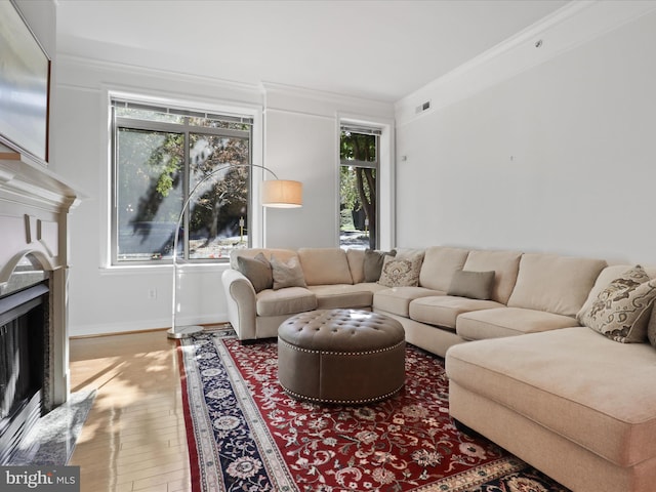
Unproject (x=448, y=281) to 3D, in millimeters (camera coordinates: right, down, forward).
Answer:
(1195, 351, 3754)

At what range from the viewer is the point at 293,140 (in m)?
4.76

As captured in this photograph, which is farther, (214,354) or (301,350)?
(214,354)

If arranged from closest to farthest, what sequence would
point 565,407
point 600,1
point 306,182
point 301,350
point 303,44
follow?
1. point 565,407
2. point 301,350
3. point 600,1
4. point 303,44
5. point 306,182

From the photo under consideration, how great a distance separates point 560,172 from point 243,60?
328 cm

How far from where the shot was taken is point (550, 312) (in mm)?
2799

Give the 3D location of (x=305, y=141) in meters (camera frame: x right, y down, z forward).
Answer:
(-0.28, -1.33, 4.83)

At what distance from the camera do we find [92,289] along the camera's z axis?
3.95 meters

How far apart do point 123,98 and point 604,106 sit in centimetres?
457

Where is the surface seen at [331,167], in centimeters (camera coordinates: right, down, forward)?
(5, -103, 497)

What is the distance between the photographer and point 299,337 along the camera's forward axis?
7.57ft

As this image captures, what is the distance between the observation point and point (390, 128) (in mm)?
5312

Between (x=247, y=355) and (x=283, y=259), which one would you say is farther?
(x=283, y=259)

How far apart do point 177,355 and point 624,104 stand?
3987mm

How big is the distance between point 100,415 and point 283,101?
3.82 meters

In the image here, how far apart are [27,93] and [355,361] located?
2269 mm

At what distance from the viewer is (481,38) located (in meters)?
3.53

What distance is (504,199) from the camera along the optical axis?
3.68 metres

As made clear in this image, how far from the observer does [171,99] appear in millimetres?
4266

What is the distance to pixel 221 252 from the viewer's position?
4707 millimetres

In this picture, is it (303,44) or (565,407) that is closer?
(565,407)

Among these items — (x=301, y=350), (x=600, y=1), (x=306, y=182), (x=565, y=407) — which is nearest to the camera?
(x=565, y=407)

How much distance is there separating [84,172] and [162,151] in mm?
845
